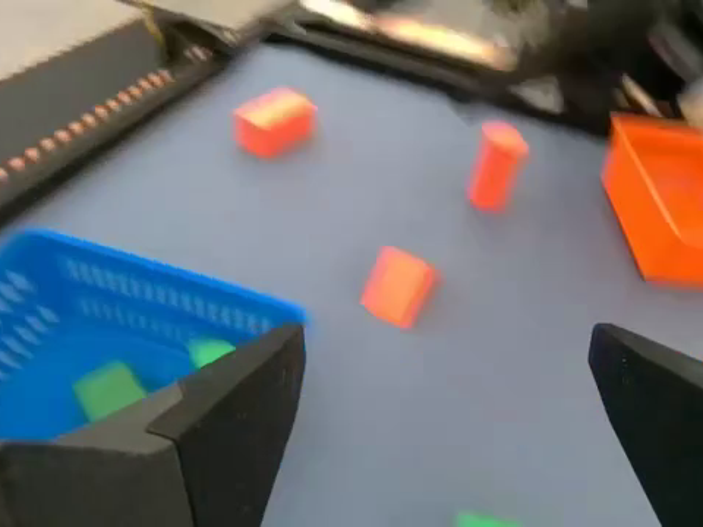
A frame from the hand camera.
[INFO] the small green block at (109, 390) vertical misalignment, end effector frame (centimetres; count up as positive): -7.8
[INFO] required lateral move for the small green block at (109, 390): left
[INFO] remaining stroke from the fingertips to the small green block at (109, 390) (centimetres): 9.7
